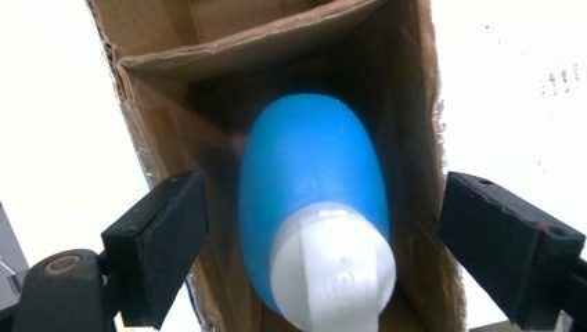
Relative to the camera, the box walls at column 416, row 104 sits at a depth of 5 inches.
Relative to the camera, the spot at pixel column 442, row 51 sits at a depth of 10 inches.
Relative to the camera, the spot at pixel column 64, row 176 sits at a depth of 11 inches.
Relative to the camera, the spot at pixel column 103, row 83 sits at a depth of 10 inches.
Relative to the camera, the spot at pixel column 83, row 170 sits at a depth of 10 inches.
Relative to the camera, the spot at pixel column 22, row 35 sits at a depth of 10 inches.
